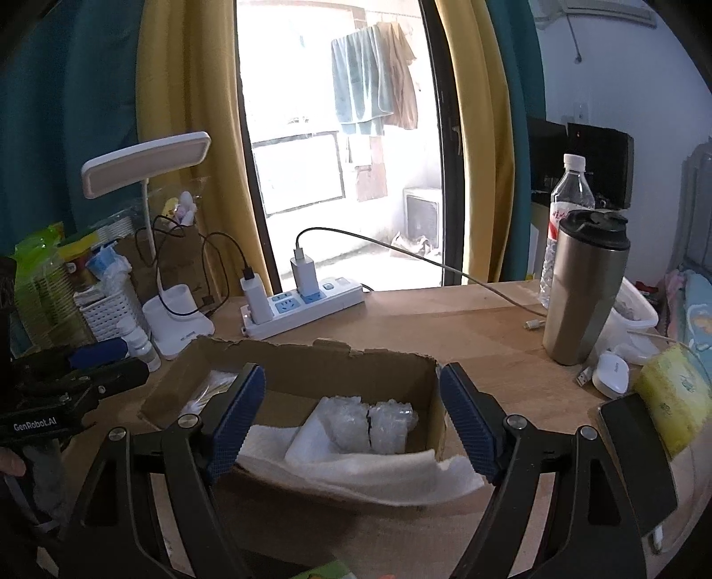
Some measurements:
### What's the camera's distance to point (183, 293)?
approx. 39.2 centimetres

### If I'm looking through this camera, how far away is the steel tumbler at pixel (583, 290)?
approx. 19.8 centimetres

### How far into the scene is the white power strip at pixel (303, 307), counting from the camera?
approx. 39.3 centimetres

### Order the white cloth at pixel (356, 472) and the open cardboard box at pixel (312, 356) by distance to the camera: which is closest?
the white cloth

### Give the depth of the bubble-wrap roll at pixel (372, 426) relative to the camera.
approx. 19.3 centimetres

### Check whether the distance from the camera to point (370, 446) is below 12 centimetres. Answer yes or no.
no

